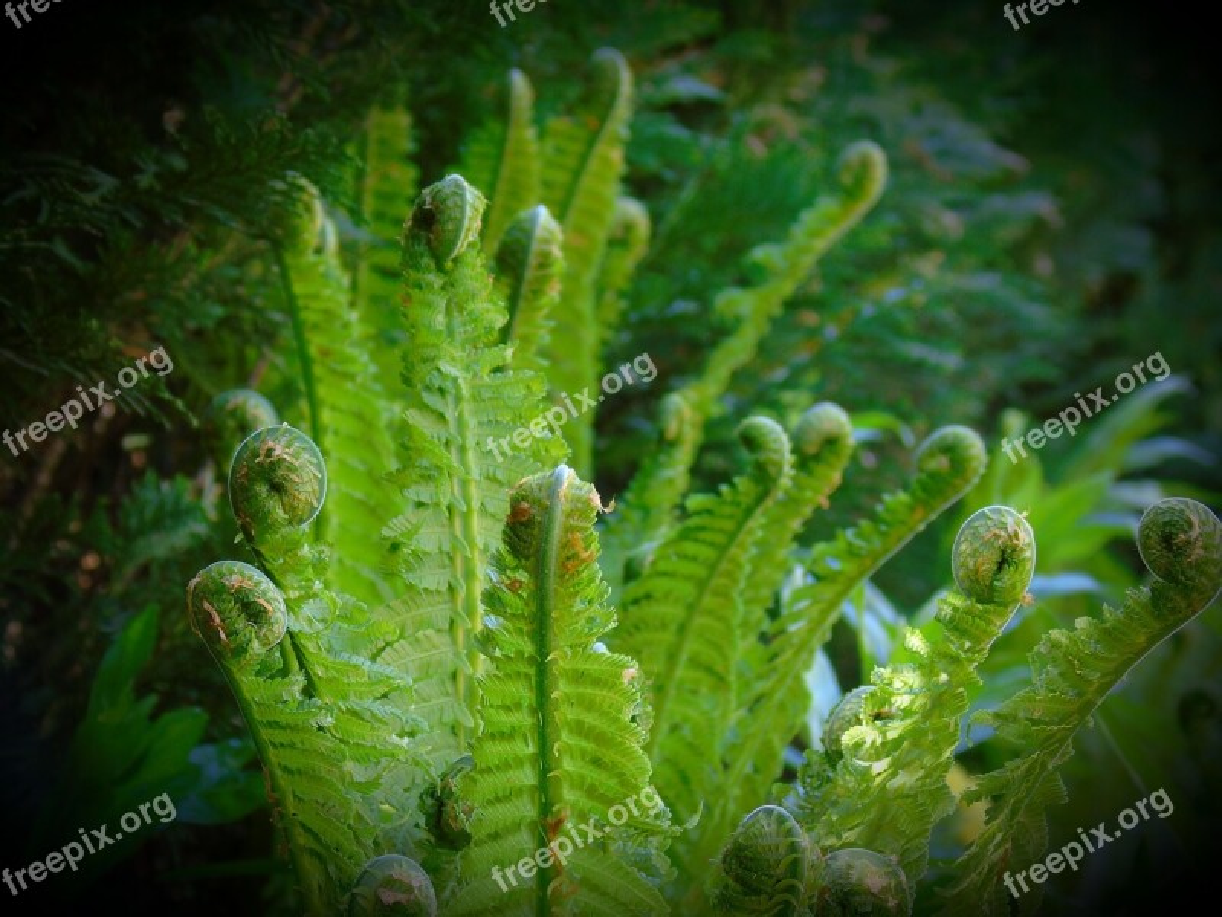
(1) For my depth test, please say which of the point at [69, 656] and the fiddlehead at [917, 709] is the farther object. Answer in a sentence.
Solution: The more distant is the point at [69, 656].
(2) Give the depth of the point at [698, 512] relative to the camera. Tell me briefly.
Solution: Looks like 60.6cm.
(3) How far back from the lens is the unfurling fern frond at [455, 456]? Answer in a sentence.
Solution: It's about 53.2cm away.
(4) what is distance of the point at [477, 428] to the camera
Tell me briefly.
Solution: Close to 53.1cm.
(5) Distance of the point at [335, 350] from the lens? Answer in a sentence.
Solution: It's roughly 60.8cm from the lens.
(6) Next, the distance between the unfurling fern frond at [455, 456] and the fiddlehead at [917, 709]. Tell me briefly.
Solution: Somewhere around 15.7cm.
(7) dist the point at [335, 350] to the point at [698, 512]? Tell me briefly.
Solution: About 13.7cm, straight-line.
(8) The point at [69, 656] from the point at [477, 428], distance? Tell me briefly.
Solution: ~25.4cm
